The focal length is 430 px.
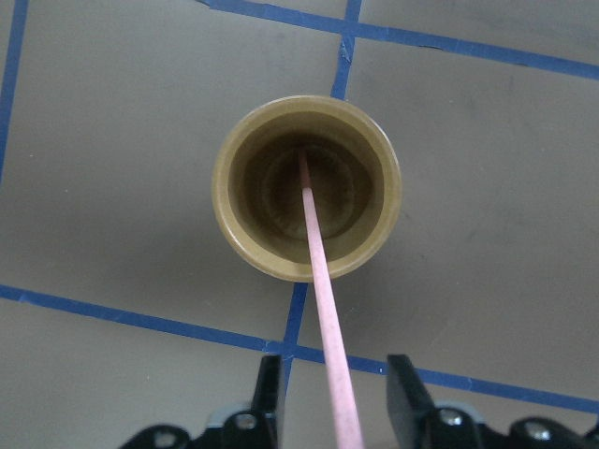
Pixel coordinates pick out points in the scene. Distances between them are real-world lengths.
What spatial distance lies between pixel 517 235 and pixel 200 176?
0.234m

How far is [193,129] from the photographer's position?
0.318 metres

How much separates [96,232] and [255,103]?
15.2cm

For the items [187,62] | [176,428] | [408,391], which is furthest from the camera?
[187,62]

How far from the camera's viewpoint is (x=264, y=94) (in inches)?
12.39

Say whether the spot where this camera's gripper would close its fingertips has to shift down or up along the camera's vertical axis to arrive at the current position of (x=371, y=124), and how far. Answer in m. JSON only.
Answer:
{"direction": "up", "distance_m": 0.102}

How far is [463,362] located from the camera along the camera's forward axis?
0.320 m

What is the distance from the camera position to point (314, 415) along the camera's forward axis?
32.7cm

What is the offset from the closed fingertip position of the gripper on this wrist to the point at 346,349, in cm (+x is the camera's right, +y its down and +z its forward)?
(2.2, 3.4, 16.2)

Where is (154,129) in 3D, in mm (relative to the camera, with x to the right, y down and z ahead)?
(-107, -71, 318)

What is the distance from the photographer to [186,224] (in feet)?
1.054

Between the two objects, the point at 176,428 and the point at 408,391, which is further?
the point at 408,391

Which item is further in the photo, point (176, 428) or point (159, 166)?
point (159, 166)

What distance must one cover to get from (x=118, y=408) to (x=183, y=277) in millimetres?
114

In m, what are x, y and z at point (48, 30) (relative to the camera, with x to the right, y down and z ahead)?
(-0.185, -0.144, 0.317)

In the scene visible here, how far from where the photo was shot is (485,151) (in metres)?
0.311

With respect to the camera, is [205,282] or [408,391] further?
[205,282]

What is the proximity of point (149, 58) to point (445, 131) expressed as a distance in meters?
0.221

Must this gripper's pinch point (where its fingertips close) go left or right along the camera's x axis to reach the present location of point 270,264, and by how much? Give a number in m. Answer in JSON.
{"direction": "left", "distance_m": 0.025}

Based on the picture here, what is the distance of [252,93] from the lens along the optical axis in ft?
1.034

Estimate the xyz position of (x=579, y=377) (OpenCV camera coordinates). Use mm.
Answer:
(205, 111, 317)

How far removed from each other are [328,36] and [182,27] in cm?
10.6

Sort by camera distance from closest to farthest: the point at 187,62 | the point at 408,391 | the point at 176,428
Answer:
the point at 176,428 < the point at 408,391 < the point at 187,62

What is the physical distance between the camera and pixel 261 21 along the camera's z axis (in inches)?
12.29

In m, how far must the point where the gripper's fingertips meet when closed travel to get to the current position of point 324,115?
0.114

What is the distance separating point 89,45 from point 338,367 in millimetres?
300

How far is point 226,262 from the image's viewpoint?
0.322 m
